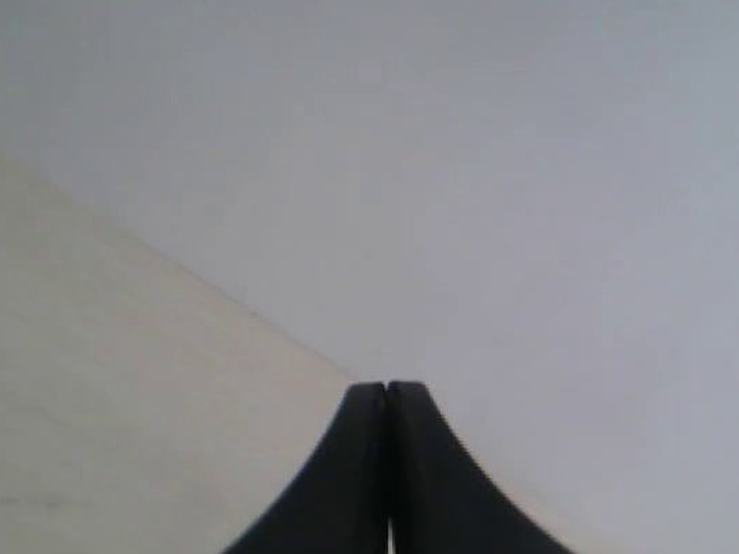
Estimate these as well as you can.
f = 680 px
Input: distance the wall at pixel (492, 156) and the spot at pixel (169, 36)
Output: 29.2 cm.
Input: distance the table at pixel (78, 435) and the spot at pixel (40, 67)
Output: 32.4 cm.
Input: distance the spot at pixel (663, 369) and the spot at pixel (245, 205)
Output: 45.7 cm.
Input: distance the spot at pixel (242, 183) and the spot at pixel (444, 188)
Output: 18.3 cm.
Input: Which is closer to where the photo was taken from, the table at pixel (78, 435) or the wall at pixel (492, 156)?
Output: The table.
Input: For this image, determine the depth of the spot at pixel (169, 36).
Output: 55.8 cm.
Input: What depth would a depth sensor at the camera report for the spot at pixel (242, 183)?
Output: 61.3 cm.
